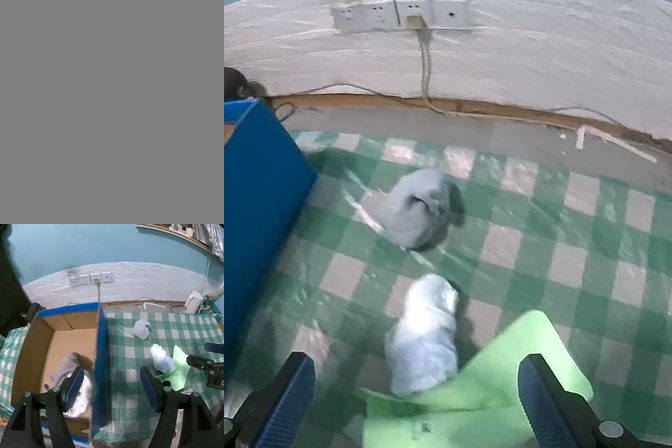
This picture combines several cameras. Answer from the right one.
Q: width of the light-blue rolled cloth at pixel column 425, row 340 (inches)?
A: ~2 inches
